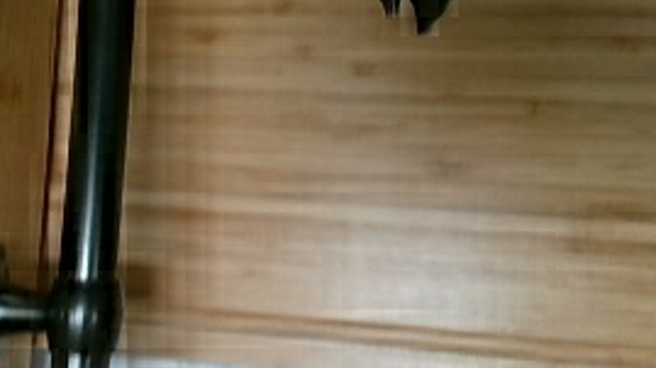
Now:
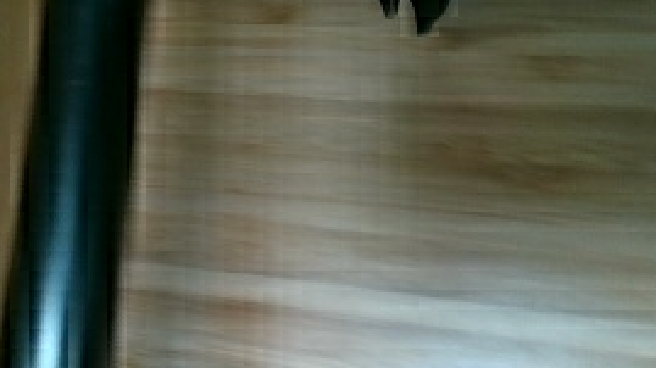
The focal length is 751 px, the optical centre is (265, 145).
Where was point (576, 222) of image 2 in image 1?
[372, 162]
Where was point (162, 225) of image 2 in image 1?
[137, 169]
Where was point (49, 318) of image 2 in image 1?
[85, 216]
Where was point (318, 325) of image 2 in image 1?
[230, 224]
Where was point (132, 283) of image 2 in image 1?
[120, 204]
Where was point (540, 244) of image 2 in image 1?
[352, 175]
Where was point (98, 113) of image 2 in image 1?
[104, 113]
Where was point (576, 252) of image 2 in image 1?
[372, 178]
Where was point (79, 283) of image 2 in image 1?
[99, 200]
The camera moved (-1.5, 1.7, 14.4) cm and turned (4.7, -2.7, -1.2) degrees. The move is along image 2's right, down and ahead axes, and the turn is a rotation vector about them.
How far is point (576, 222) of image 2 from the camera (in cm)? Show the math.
In image 1: (372, 162)
Lens distortion: small
Corrected for the turn = (372, 162) rotated by (-4.7, 2.7, 1.2) degrees = (408, 227)
Disparity in x = 408 - 576 = -168 px
Pixels from centre = 408 - 265 = 143 px
Depth = (focal length * move right - pixels from centre * move ahead) / disparity = (751 * (-1.5) - 143 * 14.4) / (-168) = (-1126.5 - 2059.2) / (-168) = -3185.7 / (-168) = 19.0 cm
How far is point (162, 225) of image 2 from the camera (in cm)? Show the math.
In image 1: (137, 169)
Lens distortion: small
Corrected for the turn = (137, 169) rotated by (-4.7, 2.7, 1.2) degrees = (171, 228)
Disparity in x = 171 - 162 = 9 px, too small to triangulate
Depth by eye ~ 21.9 cm
